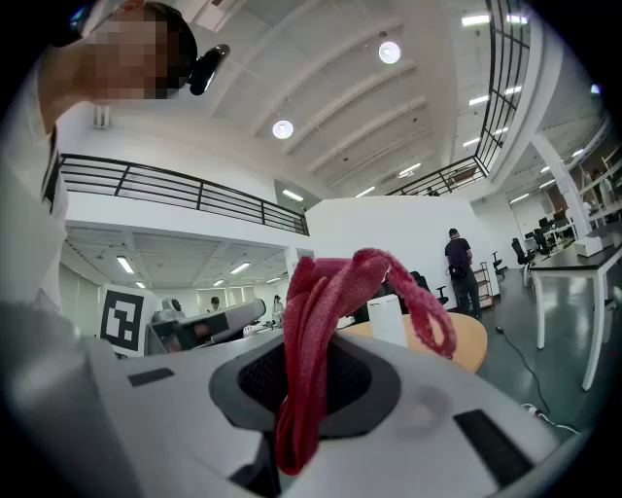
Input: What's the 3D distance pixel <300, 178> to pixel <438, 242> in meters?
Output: ~5.37 meters
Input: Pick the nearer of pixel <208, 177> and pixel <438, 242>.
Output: pixel <438, 242>
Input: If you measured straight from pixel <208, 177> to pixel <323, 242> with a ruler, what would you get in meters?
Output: ~3.49 meters
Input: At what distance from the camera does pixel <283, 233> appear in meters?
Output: ~3.78 meters
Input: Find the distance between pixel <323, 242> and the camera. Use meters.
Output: ~4.30 meters
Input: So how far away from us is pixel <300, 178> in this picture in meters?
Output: ~5.81 meters
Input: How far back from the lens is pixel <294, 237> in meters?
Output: ~4.07 meters
